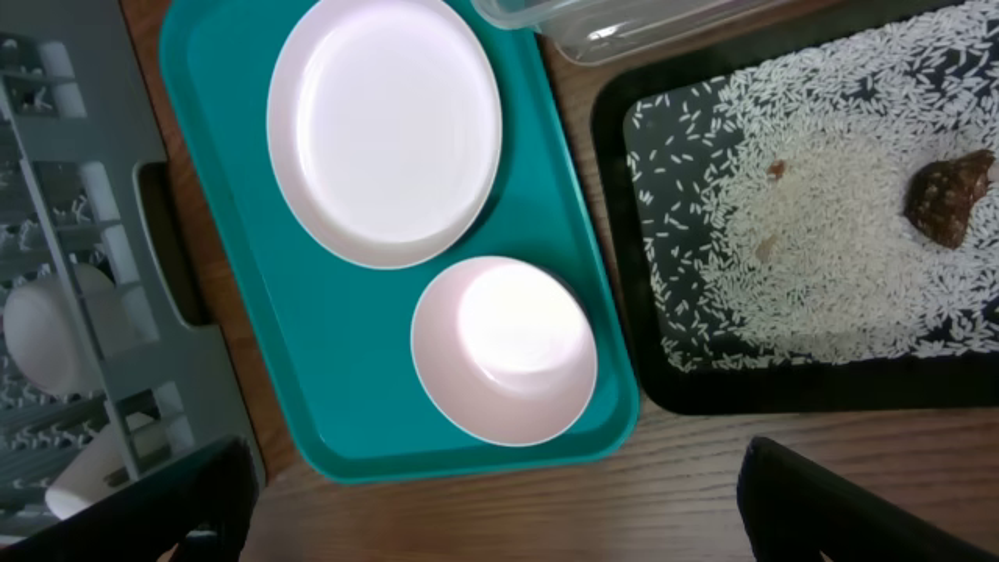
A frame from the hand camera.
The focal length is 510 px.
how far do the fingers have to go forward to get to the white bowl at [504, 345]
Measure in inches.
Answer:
It's 9.1 in.
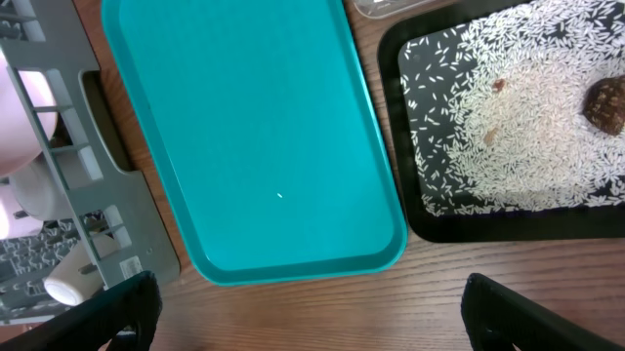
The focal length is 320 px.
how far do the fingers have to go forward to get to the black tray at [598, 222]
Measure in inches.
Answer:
It's 5.5 in.
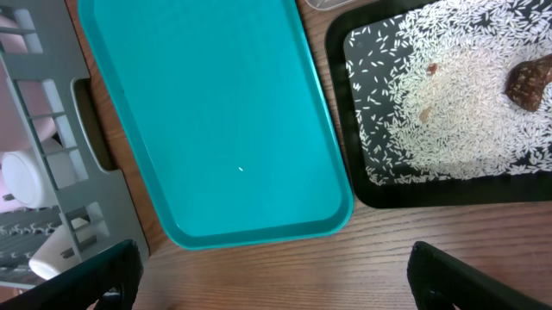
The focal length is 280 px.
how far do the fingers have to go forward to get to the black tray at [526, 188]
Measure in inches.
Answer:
It's 5.6 in.
